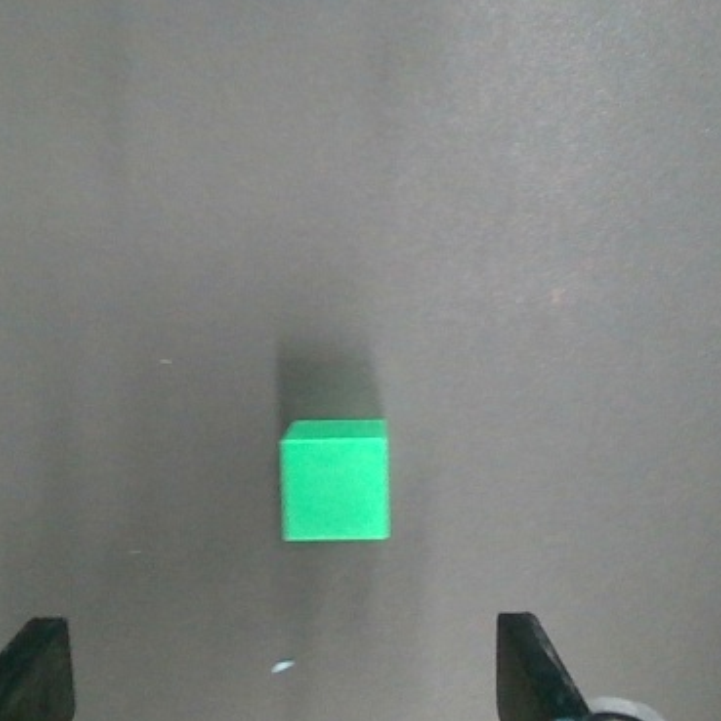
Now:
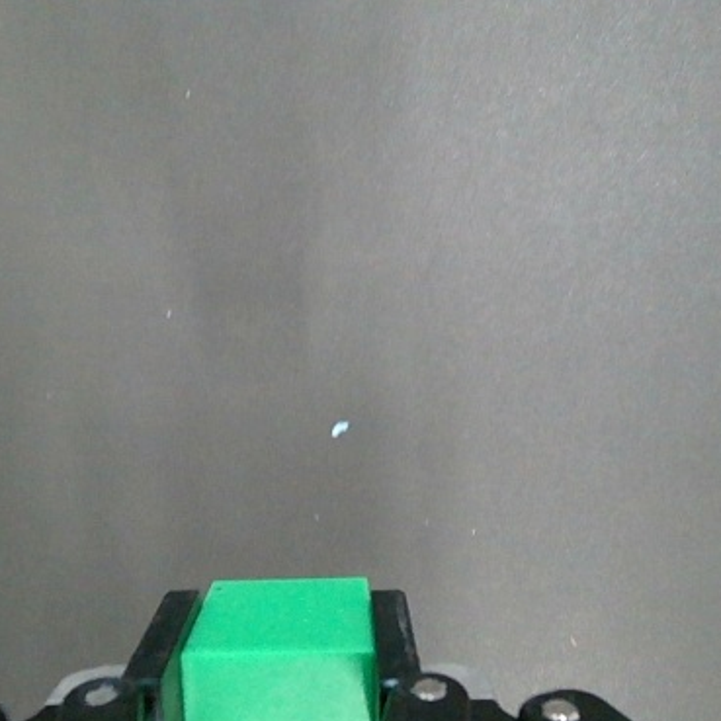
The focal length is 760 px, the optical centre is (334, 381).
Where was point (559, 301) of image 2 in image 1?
[486, 587]
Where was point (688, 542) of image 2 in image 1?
out of view
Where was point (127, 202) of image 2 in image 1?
[101, 460]
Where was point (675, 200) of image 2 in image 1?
[596, 510]
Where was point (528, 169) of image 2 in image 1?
[469, 470]
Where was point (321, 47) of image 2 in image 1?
[290, 343]
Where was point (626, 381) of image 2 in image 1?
hidden
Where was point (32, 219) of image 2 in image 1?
[10, 466]
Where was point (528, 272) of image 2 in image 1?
[461, 559]
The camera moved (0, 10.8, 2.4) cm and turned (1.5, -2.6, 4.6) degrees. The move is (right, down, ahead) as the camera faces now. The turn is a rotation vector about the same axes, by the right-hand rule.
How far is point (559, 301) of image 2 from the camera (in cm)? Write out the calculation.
Same point in image 1: (486, 587)
Lens distortion: small
Corrected for the turn = (486, 587) rotated by (-1.5, 2.6, -4.6) degrees = (541, 596)
Disparity in y = 596 − 301 = 295 px
Pixels from centre = 596 − 381 = 215 px
Depth = (focal length × move down − pixels from centre × move ahead) / disparity = (760 × 10.8 − 215 × 2.4) / 295 = (8208 − 516) / 295 = 7692 / 295 = 26.1 cm
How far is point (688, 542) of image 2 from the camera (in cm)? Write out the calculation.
Same point in image 1: out of view, so can't triangulate
Depth by eye ≈ 26.4 cm
